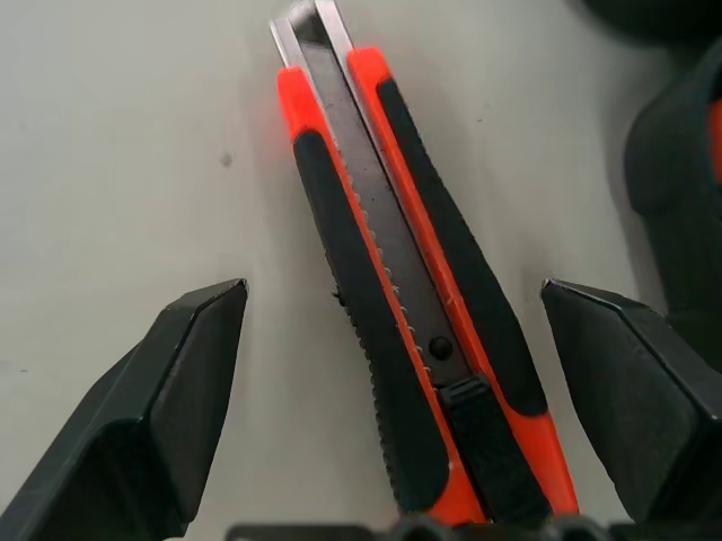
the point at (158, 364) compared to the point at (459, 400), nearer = The point at (158, 364).
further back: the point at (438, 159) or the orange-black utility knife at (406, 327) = The point at (438, 159).
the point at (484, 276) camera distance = 10 cm.
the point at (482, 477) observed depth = 8 cm.
